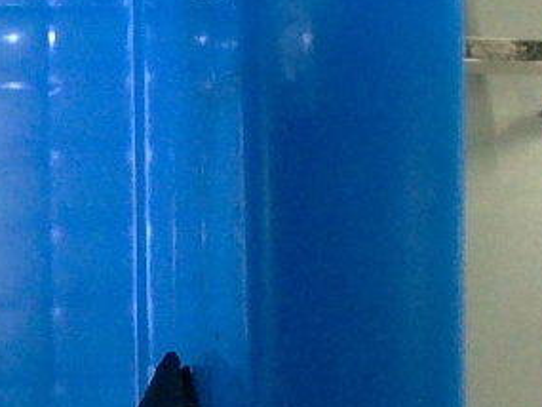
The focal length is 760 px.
- does the spot at pixel (77, 29) sit further than 30 cm away from the lens
Format: JSON
- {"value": false}
- does the spot at pixel (25, 329) sit further than 39 cm away from the lens
Format: JSON
- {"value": false}
- does the spot at pixel (358, 276) sit further than 8 cm away from the lens
Format: JSON
- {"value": false}
- does the spot at pixel (35, 309) sit further than 40 cm away from the lens
Format: JSON
- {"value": false}
- does the spot at pixel (16, 244) sit further than 30 cm away from the lens
Format: JSON
- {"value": false}
- does the spot at pixel (35, 155) sit further than 30 cm away from the lens
Format: JSON
- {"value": false}
- Estimate depth: the spot at pixel (113, 284). [cm] Format: JSON
- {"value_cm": 21}
